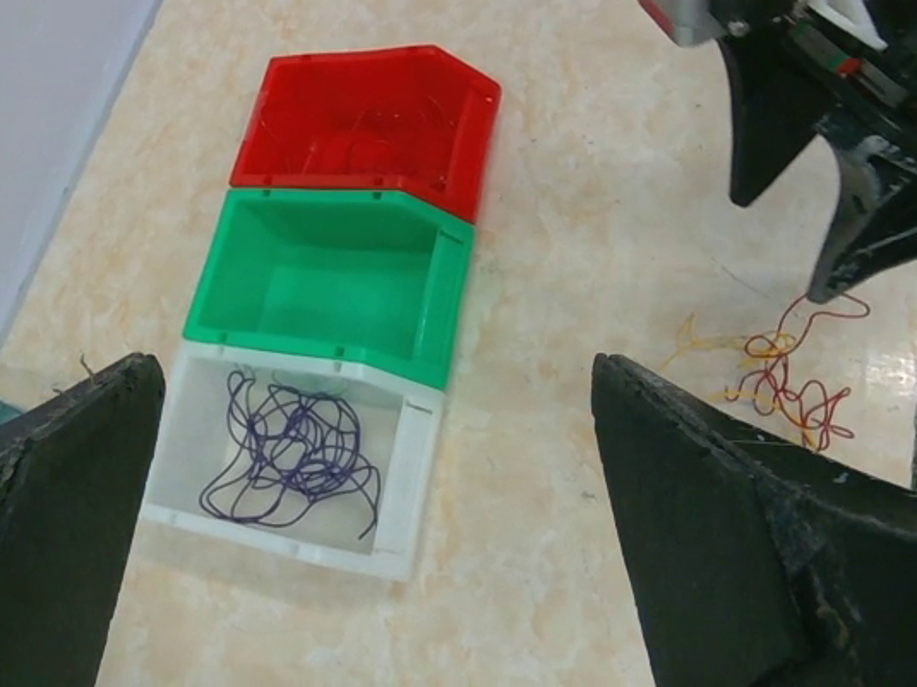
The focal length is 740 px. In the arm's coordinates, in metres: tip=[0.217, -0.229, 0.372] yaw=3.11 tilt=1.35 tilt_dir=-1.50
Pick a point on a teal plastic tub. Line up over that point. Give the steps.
Teal plastic tub: pixel (333, 278)
Going straight down, the gripper lands at: (608, 551)
Offset right in the image ≈ -0.181 m
Offset up in the image ≈ 0.209 m
Image right, in the arm's axes = (cos(yaw), sin(yaw)) = (cos(3.11), sin(3.11)) = (-1.000, 0.032)
Image up, in the arm's axes = (-sin(yaw), cos(yaw)) = (-0.032, -1.000)
Move = offset right × image right + offset up × image up = -0.181 × (-1.000, 0.032) + 0.209 × (-0.032, -1.000) = (0.174, -0.215) m
Goal = tip + move = (0.217, -0.229) + (0.174, -0.215) = (0.391, -0.444) m
Distance to move = √(0.174² + (-0.215)²) = 0.277 m
Lined up to begin with (within 0.02 m)? 0.277 ≥ 0.02, so no
